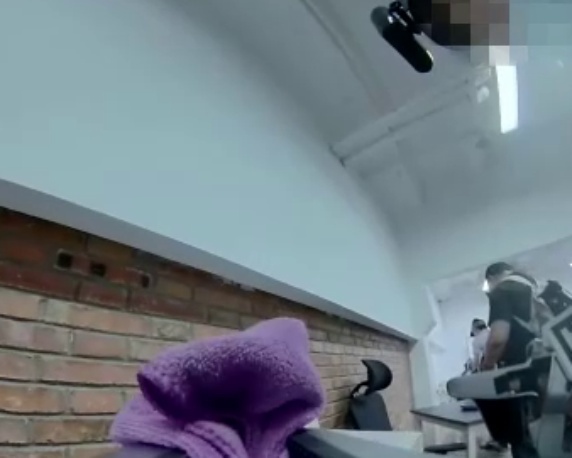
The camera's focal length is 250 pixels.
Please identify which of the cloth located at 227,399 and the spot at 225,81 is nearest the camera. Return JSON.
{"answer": "cloth located at 227,399"}
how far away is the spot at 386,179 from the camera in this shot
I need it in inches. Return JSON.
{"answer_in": 115.1}
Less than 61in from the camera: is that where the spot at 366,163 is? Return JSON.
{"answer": false}
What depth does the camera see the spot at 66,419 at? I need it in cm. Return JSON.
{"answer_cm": 27.3}
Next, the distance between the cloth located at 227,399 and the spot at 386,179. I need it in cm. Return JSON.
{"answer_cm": 312.9}
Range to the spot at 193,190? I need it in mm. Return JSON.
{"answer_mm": 648}
